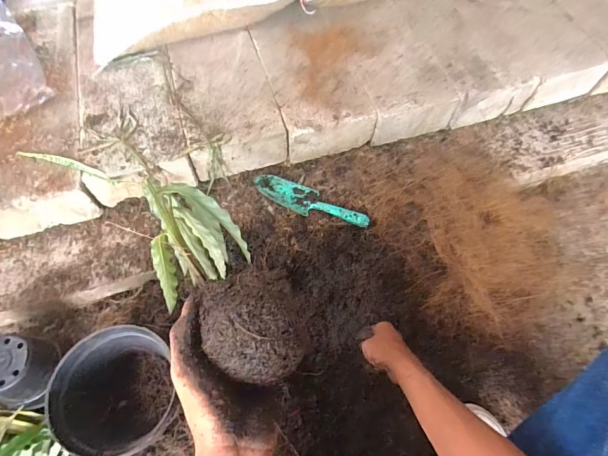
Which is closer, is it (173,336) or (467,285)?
(173,336)

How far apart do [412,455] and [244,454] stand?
1.644 ft

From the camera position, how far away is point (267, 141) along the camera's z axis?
769 millimetres

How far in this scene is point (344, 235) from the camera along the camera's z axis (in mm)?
764

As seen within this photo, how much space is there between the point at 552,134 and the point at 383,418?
76.6cm

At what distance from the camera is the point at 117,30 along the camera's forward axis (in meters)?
0.816

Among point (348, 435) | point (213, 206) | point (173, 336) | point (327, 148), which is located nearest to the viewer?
point (173, 336)

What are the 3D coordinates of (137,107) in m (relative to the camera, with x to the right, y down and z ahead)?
(-0.362, -0.263, 0.792)

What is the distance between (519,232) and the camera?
705mm

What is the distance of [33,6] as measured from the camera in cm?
95.2

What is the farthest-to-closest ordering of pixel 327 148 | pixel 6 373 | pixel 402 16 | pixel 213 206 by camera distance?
pixel 402 16 > pixel 327 148 > pixel 6 373 > pixel 213 206

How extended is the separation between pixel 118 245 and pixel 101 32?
0.488 metres

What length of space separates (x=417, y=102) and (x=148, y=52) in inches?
25.01

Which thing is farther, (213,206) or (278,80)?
(278,80)

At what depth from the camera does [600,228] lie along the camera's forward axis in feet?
2.749

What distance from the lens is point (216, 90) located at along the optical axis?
0.813m

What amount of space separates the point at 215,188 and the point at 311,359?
0.417m

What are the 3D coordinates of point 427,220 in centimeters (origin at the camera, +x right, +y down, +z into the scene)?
(25.0, -1.6, 73.6)

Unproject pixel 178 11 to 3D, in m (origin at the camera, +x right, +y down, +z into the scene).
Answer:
(-0.275, -0.477, 0.799)

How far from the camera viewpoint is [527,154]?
85.6 cm

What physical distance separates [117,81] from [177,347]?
2.493ft

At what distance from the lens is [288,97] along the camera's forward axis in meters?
0.804

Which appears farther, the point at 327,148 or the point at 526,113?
the point at 526,113
